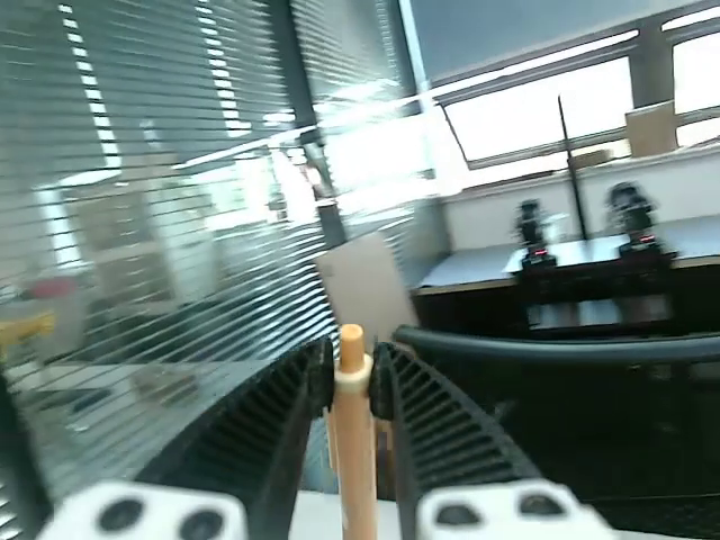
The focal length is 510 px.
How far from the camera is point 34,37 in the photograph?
0.72 metres

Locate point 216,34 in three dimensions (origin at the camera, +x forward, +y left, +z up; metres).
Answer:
(1.033, 0.312, 0.479)

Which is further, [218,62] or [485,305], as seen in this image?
[485,305]

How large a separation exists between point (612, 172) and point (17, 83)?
1.87 metres

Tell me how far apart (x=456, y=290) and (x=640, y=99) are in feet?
3.61

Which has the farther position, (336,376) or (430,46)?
(430,46)

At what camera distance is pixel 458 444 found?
96 mm

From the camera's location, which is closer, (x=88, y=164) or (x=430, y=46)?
(x=88, y=164)

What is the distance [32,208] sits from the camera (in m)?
0.70

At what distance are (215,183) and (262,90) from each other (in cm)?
28.2

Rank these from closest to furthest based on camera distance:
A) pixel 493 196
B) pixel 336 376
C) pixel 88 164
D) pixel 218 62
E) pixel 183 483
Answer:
1. pixel 183 483
2. pixel 336 376
3. pixel 88 164
4. pixel 218 62
5. pixel 493 196

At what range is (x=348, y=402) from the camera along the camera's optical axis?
128 mm

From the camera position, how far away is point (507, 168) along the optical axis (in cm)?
206.7

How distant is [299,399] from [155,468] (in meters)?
0.03

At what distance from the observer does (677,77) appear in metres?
1.85

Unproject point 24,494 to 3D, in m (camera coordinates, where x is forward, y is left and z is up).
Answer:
(0.638, 0.439, -0.284)

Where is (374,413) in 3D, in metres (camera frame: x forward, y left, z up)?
(0.127, -0.001, -0.036)

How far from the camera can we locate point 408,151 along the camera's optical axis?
1.71 metres

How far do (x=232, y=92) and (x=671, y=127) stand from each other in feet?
5.37

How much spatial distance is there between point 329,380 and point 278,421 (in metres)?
0.03

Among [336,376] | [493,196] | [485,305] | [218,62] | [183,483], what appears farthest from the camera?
[493,196]

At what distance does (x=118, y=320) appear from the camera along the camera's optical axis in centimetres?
78.9

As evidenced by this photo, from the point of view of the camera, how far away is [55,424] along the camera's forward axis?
697 millimetres
